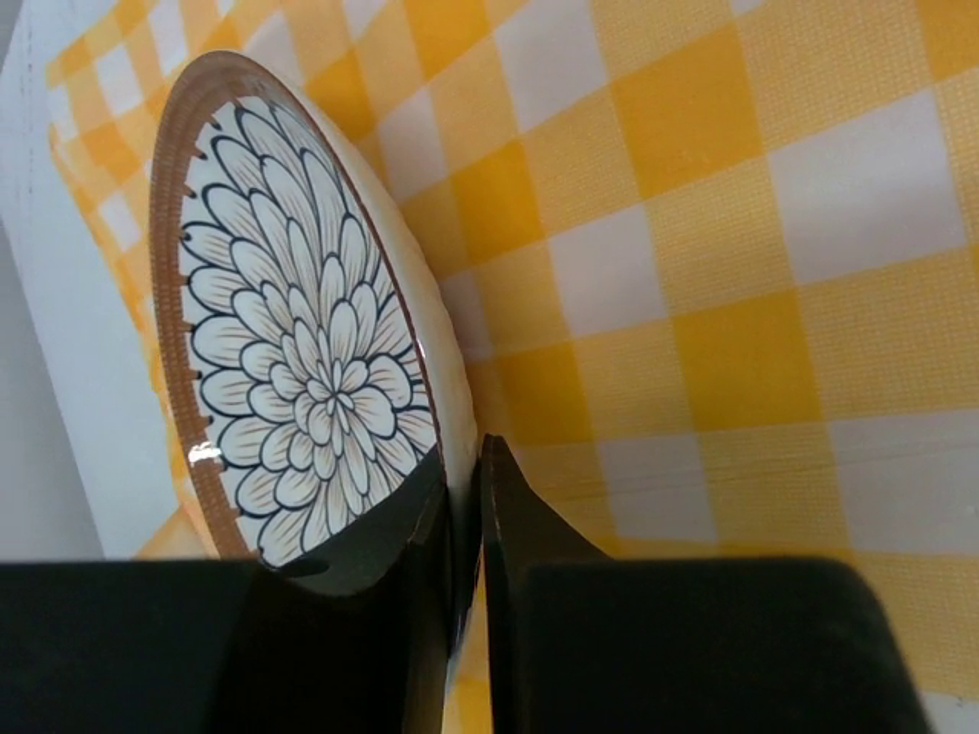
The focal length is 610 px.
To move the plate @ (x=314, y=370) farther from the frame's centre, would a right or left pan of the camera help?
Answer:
right
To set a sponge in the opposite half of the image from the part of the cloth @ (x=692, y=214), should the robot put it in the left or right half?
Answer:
left
